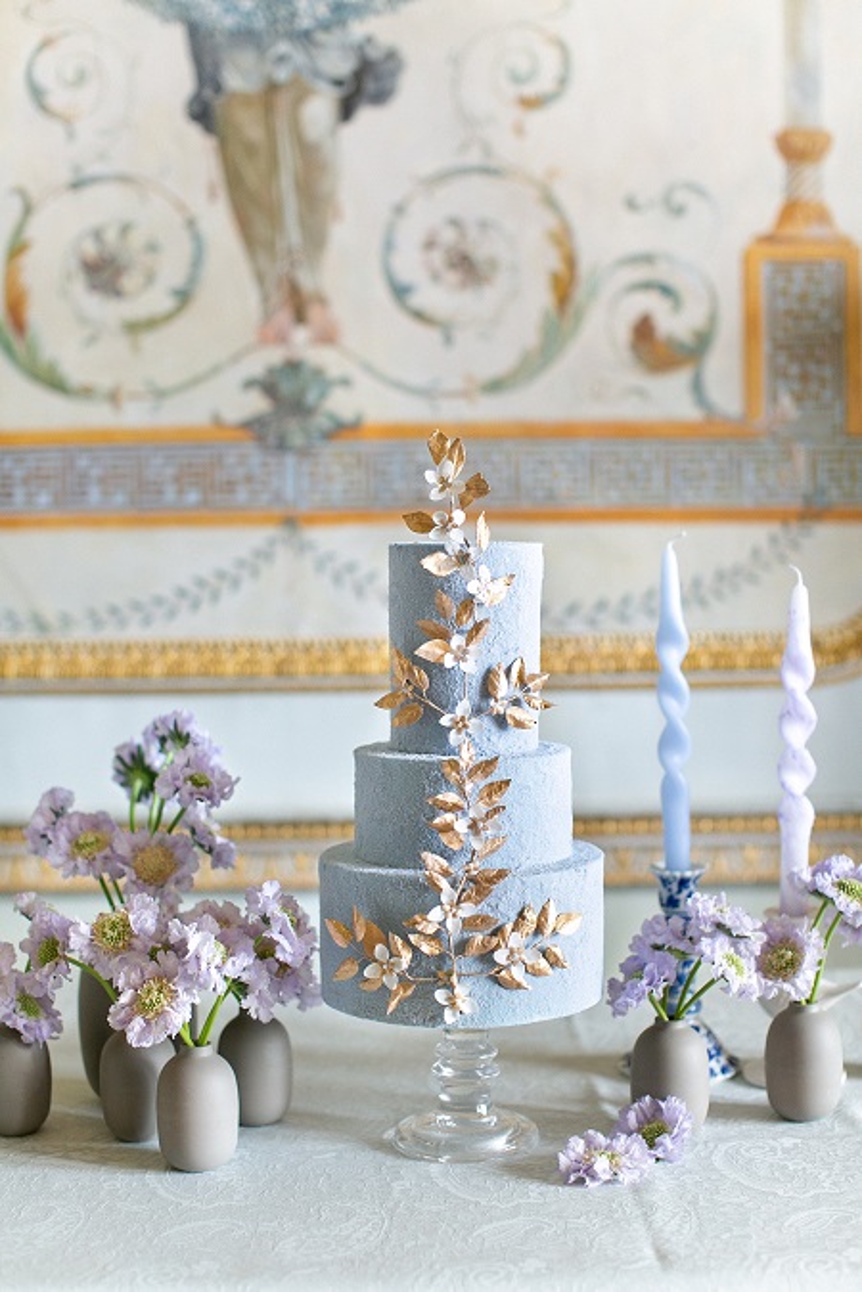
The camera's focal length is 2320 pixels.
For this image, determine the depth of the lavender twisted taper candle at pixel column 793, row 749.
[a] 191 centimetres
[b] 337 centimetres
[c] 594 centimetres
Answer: a
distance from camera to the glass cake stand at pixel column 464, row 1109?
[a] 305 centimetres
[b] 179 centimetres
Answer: b
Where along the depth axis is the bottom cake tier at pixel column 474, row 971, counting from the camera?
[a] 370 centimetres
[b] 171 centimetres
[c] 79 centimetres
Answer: b
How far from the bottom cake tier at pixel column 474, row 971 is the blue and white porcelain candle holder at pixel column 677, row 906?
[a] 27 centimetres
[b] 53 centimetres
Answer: a
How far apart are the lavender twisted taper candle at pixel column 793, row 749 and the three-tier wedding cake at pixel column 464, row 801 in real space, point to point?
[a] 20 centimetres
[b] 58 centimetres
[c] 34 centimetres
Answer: c
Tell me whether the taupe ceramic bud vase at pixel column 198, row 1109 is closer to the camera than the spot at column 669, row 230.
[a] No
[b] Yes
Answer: b
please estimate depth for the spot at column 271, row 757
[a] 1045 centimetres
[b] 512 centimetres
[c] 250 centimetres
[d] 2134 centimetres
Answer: c
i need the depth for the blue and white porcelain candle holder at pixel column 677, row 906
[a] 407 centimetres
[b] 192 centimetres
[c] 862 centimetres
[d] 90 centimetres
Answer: b
